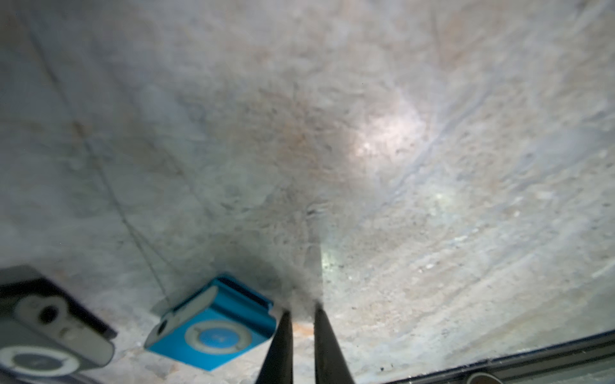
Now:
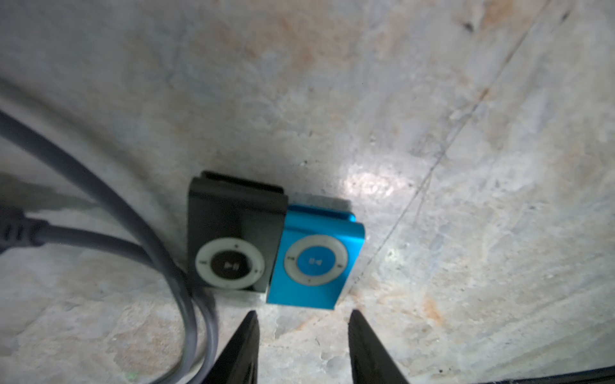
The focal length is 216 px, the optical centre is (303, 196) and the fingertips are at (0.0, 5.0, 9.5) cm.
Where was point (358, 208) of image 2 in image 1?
[97, 277]
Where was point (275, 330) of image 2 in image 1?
[155, 375]
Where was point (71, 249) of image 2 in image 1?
out of view
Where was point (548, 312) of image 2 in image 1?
[471, 296]
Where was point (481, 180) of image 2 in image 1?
[202, 210]
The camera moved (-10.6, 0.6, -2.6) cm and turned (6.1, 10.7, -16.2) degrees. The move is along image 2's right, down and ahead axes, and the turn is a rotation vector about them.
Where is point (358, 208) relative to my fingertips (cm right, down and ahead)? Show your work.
Match in image 1: (97, 277)
Lens distortion: small
Corrected for the turn = (97, 277) rotated by (-6.1, -10.7, 16.2) degrees = (-34, 242)
Disparity in x = -34 - 358 = -392 px
Pixels from centre = -34 - 303 = -337 px
Depth = (focal length × move right - pixels from centre × move ahead) / disparity = (216 × (-10.6) - (-337) × (-2.6)) / (-392) = (-2289.6 - 876.2) / (-392) = -3165.8 / (-392) = 8.1 cm
Right of the camera = (x - centre x) × depth / focal length = (358 - 303) × 8.1 / 216 = 2.1 cm
Down from the camera = (y - centre y) × depth / focal length = (208 - 196) × 8.1 / 216 = 0.4 cm
From the fingertips = (right, down, depth) - fingertips = (2.1, 0.4, 8.1) - (0.0, 5.0, 9.5) = (2.1, -4.6, -1.4) cm
Between the fingers? no
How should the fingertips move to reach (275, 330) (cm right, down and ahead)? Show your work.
Match in image 1: (155, 375)
Lens distortion: small
Corrected for the turn = (155, 375) rotated by (-6.1, -10.7, 16.2) degrees = (-2, 389)
Disparity in x = -2 - 275 = -277 px
Pixels from centre = -2 - 303 = -305 px
Depth = (focal length × move right - pixels from centre × move ahead) / disparity = (216 × (-10.6) - (-305) × (-2.6)) / (-277) = (-2289.6 - 793) / (-277) = -3082.6 / (-277) = 11.1 cm
Right of the camera ≈ -1.4 cm
Down from the camera ≈ 6.5 cm
From the fingertips = (right, down, depth) - fingertips = (-1.4, 6.5, 11.1) - (0.0, 5.0, 9.5) = (-1.4, 1.5, 1.6) cm
Between the fingers? no
